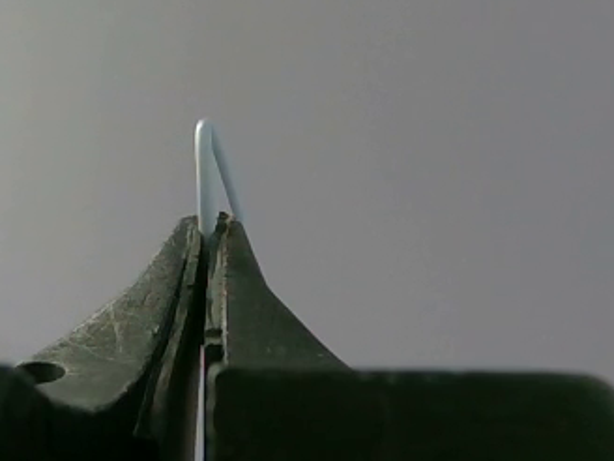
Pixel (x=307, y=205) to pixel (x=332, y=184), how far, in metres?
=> Looks like 0.031 metres.
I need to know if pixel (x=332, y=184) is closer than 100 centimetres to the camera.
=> Yes
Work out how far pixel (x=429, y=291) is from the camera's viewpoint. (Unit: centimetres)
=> Pixel (x=429, y=291) sits about 69.4 centimetres away.
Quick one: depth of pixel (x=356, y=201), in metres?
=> 0.690 metres, roughly.
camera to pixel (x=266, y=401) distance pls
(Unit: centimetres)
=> Its depth is about 3.5 centimetres.
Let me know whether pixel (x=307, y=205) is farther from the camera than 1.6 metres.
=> No
